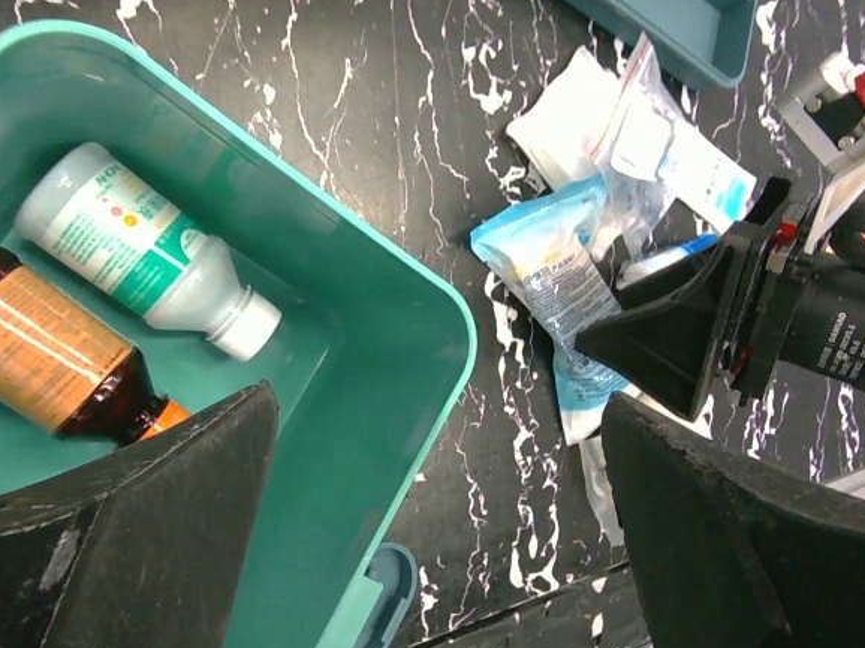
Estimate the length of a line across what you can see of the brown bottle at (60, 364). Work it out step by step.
Physical size ≈ 4.2 cm
Opposite edges: (22, 415), (95, 318)
Size in pixels = √((95 − 22)² + (415 − 318)²) = 121 px
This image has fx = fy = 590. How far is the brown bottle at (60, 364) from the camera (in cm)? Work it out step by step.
Distance from the camera = focal length × physical size / size in pixels = 590 × 4.2 / 121 = 20.5 cm
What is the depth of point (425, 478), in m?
0.34
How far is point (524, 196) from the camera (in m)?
0.36
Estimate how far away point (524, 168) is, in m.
0.36
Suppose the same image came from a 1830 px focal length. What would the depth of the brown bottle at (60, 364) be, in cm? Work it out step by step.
Distance from the camera = focal length × physical size / size in pixels = 1830 × 4.2 / 121 = 63.5 cm
